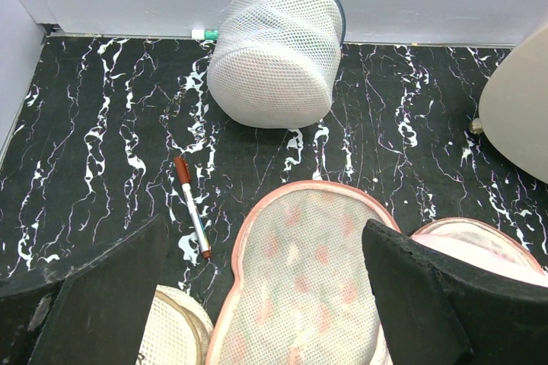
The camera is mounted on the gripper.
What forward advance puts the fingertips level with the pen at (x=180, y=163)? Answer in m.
approx. 0.217 m
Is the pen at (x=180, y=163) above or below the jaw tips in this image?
above
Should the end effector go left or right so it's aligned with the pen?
left
